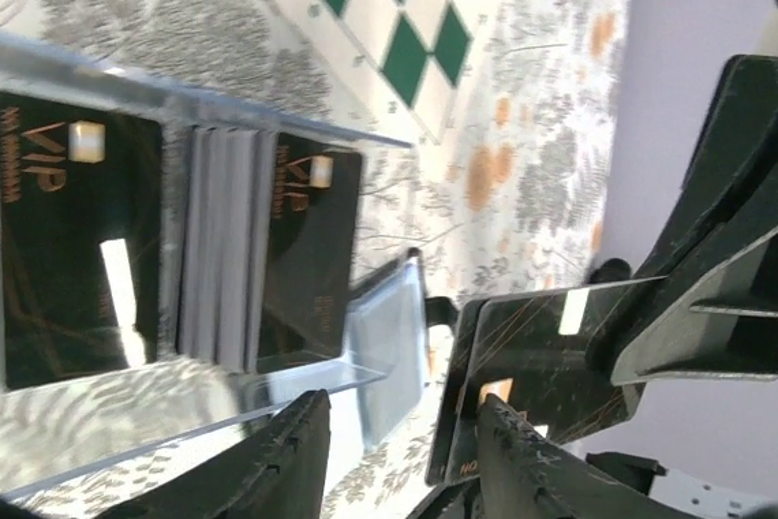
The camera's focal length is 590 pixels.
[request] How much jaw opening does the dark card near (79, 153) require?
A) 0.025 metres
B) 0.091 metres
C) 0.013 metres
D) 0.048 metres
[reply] D
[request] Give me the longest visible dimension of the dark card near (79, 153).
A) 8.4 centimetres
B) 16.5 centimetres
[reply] A
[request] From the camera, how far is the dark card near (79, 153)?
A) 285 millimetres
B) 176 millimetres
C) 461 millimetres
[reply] B
